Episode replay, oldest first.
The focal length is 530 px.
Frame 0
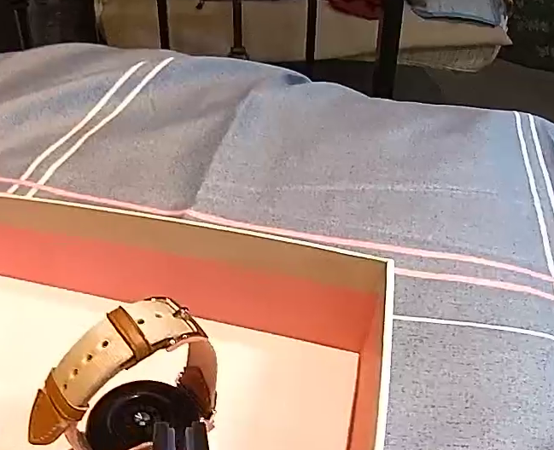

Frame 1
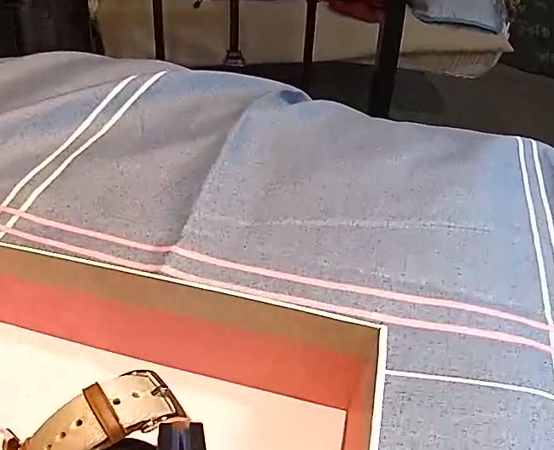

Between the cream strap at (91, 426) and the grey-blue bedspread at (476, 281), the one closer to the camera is the cream strap.
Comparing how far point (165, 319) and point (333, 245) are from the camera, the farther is point (333, 245).
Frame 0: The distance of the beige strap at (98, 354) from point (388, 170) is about 227 mm.
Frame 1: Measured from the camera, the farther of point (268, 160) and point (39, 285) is point (268, 160).
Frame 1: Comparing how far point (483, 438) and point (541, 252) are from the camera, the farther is point (541, 252).
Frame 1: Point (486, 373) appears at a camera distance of 218 mm.
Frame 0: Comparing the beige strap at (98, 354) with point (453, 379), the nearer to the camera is the beige strap at (98, 354).
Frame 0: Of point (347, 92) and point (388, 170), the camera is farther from point (347, 92).
